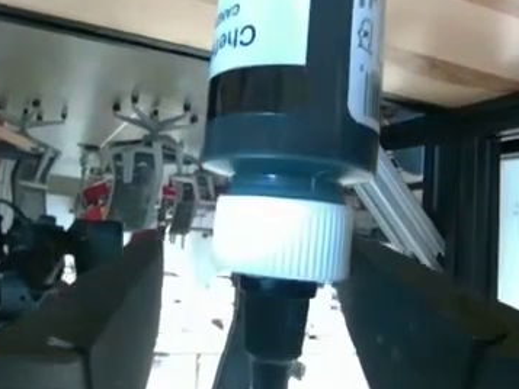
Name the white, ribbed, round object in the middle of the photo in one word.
Cap

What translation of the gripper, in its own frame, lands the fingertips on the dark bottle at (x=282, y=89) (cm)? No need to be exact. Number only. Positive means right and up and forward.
+0, +4, -2

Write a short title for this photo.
Upside-down view in a workshop

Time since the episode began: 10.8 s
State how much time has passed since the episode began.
10.8 s

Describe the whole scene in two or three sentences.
A dark bottle with a white ribbed cap and a pale label is seen upside down close to the camera, between two dark gripper fingers. Behind it is a cluttered room with metal frames, some red items and a very bright area. A wooden surface runs along the top of the picture.

